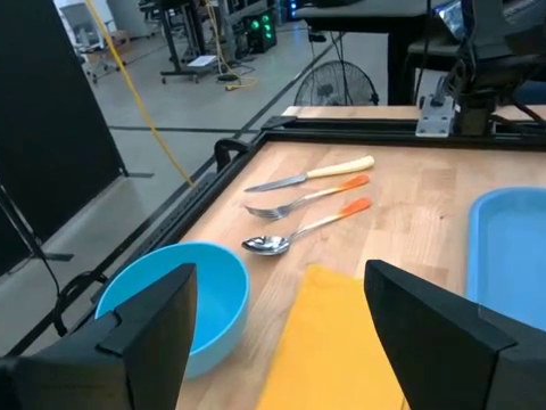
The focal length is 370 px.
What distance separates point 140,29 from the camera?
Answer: 5.33 metres
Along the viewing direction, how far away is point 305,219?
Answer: 0.53 metres
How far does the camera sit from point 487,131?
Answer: 0.61 metres
